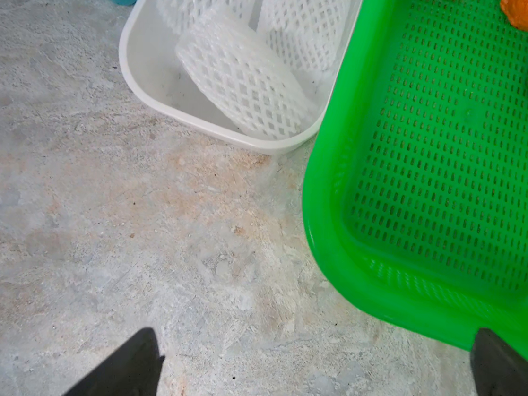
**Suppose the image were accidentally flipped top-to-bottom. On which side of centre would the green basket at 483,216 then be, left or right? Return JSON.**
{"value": "right"}

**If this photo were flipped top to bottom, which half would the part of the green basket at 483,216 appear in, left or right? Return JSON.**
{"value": "right"}

